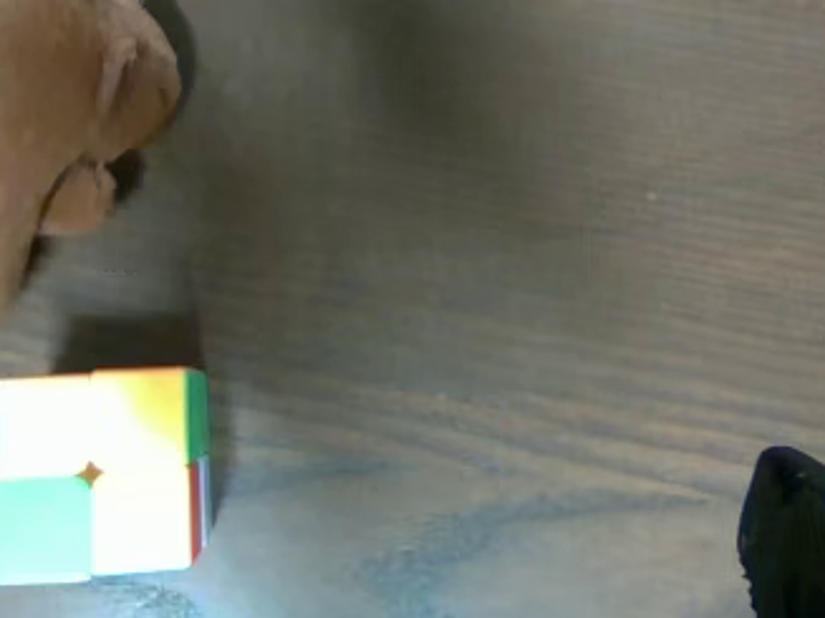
<question>Where does the small coloured puzzle cube near 99,435 sit laterally compared with the fingertips? (Unit: centimeters)</question>
<answer>6 cm to the left</answer>
<question>What's the approach-axis offset to the small coloured puzzle cube near 99,435 from the fingertips? (Unit: centimeters)</question>
<answer>approx. 9 cm</answer>
